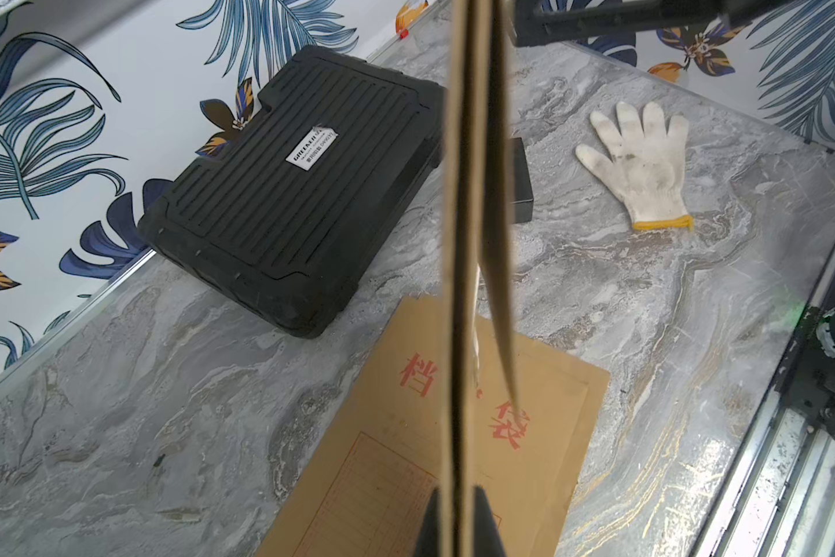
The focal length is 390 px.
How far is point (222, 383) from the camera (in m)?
0.46
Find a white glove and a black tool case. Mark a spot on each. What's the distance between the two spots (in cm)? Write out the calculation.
White glove: at (641, 176), depth: about 52.4 cm
Black tool case: at (279, 232), depth: about 44.8 cm
Offset across the image: about 46.0 cm
Depth offset = 52.4 - 44.8 = 7.6 cm
Straight-line distance = sqrt(offset across the image^2 + depth offset^2) = sqrt(46.0^2 + 7.6^2) = 46.6 cm
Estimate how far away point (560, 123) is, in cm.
58.6
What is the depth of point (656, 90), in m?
0.60
